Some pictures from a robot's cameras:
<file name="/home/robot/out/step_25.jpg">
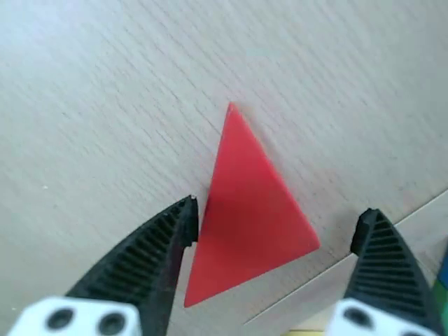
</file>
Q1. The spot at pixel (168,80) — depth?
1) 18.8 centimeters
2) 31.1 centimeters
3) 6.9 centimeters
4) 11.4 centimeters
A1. 4)

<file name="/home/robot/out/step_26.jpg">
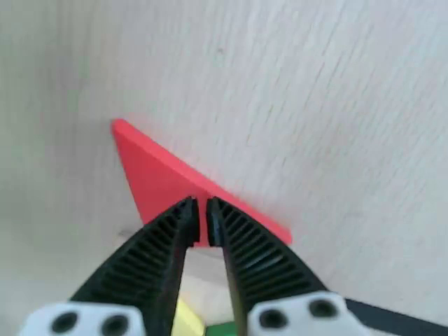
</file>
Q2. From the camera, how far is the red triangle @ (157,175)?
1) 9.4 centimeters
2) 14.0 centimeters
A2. 2)

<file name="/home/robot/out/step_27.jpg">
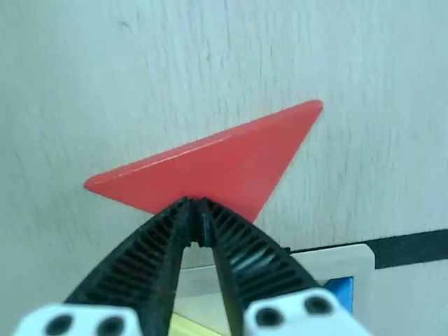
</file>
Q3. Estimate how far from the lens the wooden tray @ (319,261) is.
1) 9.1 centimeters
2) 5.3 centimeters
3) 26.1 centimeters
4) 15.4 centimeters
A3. 4)

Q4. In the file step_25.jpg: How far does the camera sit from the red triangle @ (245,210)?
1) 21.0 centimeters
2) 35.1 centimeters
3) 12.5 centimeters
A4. 3)

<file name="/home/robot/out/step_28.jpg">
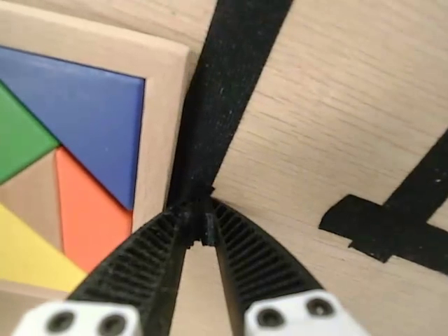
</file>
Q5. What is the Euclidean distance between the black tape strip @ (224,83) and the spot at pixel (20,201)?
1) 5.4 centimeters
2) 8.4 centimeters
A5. 2)

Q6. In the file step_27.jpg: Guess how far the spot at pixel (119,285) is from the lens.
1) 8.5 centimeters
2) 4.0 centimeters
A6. 1)

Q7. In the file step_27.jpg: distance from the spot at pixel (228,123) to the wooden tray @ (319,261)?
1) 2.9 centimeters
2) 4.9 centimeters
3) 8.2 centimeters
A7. 3)

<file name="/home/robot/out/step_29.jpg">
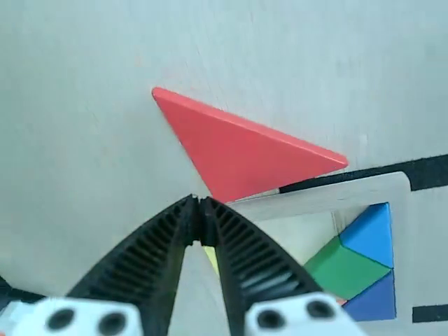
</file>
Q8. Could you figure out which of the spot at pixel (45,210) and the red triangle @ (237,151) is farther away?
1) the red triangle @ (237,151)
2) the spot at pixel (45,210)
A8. 2)

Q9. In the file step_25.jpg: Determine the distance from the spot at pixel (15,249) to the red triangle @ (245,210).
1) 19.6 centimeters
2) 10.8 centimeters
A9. 2)

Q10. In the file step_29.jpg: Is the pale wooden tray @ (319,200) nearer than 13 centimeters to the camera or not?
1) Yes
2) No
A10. 2)

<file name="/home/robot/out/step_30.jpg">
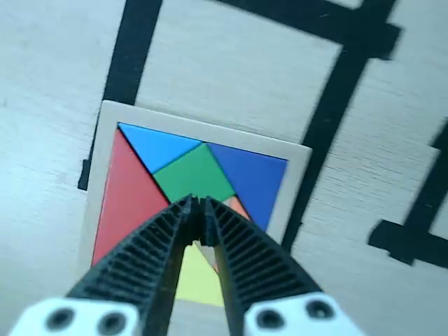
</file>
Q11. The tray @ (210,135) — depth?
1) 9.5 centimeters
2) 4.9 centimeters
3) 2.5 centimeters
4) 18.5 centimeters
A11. 4)

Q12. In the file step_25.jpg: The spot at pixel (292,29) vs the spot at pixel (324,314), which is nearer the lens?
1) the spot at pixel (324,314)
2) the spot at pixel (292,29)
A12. 2)

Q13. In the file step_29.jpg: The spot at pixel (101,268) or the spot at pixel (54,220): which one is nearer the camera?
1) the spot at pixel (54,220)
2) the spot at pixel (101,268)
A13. 2)

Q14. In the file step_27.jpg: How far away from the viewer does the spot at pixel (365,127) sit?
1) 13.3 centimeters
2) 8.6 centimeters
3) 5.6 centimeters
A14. 1)

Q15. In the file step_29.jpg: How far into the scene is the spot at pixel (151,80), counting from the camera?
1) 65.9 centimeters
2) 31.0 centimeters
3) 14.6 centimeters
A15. 3)

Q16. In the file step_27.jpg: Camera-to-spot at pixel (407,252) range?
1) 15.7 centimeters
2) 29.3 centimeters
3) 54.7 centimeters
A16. 1)

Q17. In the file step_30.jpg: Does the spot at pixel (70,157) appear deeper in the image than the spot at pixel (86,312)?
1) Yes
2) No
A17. 1)

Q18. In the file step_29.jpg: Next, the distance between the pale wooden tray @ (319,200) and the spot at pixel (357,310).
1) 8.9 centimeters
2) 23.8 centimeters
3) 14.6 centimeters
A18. 1)

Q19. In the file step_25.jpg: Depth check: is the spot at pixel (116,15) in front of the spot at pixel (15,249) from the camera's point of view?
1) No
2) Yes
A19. 2)

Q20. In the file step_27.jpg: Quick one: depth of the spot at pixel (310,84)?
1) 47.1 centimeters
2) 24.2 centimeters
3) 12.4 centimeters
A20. 3)

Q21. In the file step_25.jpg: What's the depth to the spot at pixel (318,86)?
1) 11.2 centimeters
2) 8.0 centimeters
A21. 1)

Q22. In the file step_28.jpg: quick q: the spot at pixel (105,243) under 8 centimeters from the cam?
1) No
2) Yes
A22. 1)

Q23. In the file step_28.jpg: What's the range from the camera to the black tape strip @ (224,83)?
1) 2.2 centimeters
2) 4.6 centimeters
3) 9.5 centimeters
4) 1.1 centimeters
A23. 3)

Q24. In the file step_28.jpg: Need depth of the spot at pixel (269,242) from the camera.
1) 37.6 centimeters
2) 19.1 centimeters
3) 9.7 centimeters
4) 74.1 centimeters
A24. 3)

